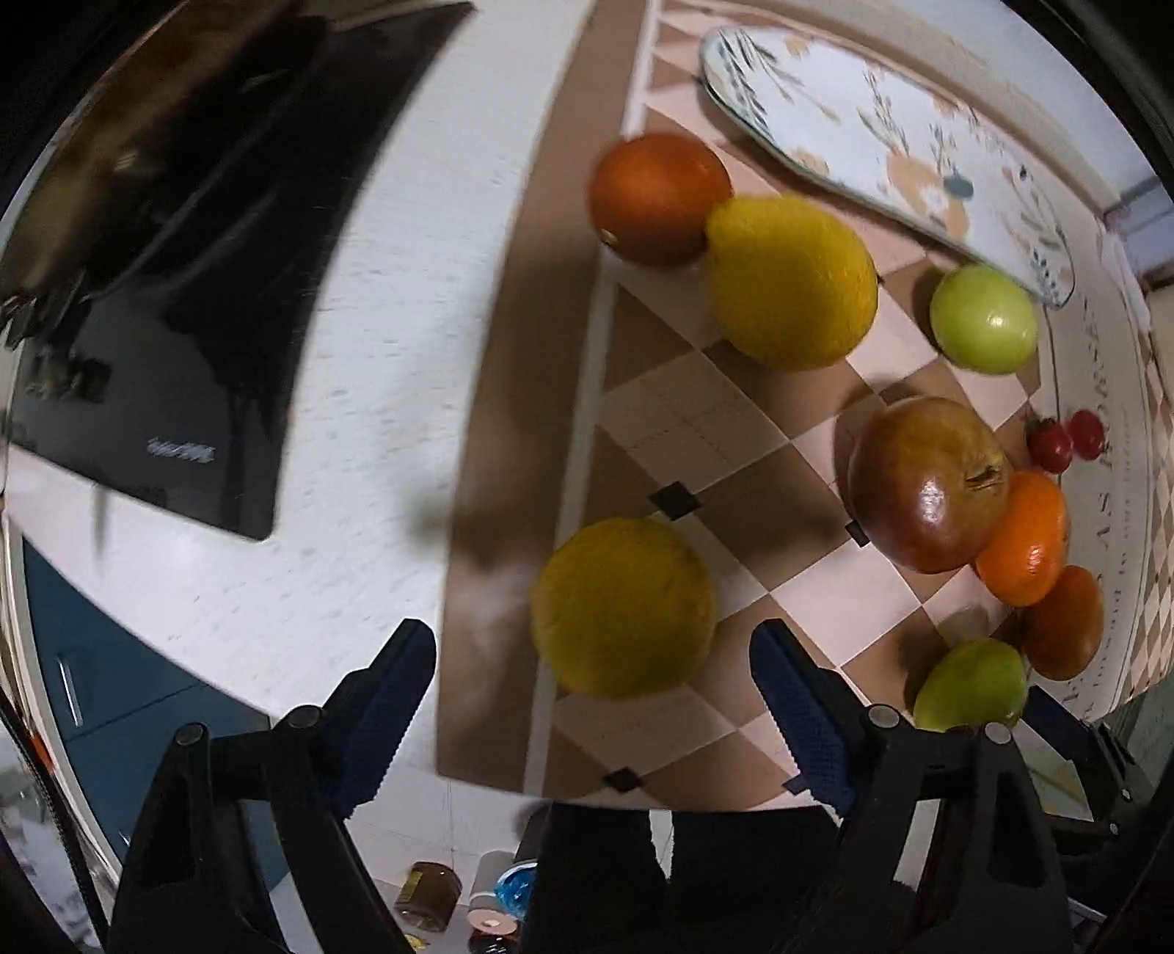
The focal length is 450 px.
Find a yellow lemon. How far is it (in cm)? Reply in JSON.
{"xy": [622, 607], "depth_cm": 11.1}
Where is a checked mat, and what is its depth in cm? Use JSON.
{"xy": [660, 410], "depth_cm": 14.7}
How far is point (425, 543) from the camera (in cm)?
14.8
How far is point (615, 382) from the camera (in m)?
0.148
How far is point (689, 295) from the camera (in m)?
0.148
